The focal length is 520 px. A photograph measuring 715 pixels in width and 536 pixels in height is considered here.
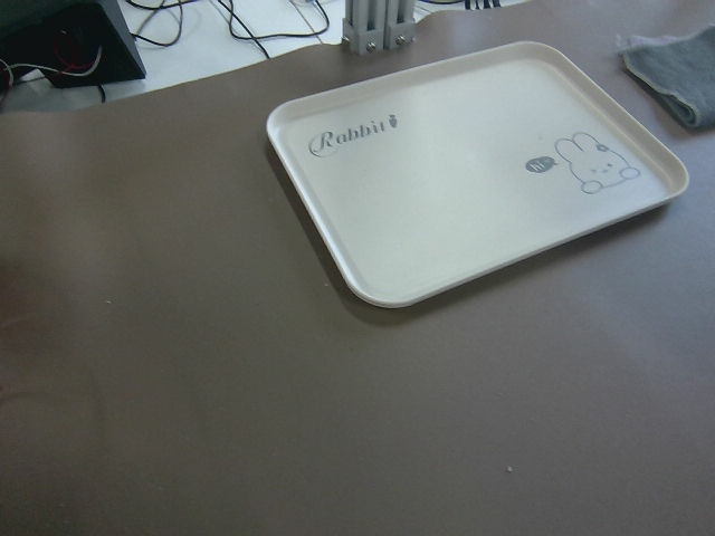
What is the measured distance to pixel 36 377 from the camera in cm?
32.2

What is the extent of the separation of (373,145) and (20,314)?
0.293 meters

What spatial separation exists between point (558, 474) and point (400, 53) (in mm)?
414

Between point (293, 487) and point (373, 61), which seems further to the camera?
point (373, 61)

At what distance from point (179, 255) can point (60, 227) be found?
0.313 ft

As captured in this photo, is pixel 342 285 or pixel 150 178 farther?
pixel 150 178

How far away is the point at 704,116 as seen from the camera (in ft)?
1.533

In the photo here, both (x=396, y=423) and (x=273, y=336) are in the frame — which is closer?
(x=396, y=423)

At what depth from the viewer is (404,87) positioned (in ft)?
1.618

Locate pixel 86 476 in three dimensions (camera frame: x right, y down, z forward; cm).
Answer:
(-15.2, 11.5, 29.1)

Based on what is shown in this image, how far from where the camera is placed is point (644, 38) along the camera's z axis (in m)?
0.550

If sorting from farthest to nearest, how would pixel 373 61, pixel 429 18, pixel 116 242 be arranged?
pixel 429 18 → pixel 373 61 → pixel 116 242

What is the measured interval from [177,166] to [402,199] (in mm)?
187

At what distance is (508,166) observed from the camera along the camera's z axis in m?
0.439

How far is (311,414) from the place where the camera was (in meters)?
0.315

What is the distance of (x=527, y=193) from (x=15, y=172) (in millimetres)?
414

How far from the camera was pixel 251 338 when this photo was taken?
342 mm

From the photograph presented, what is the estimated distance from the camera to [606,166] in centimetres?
44.2

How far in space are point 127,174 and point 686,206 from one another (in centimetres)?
45.4

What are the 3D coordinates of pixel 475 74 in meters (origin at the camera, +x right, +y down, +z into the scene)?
(0.115, -0.193, 0.510)

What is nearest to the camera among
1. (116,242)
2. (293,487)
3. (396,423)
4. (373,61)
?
(293,487)

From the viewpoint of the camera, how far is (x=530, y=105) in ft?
1.594

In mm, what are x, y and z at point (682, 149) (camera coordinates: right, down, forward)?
(289, -109, 461)
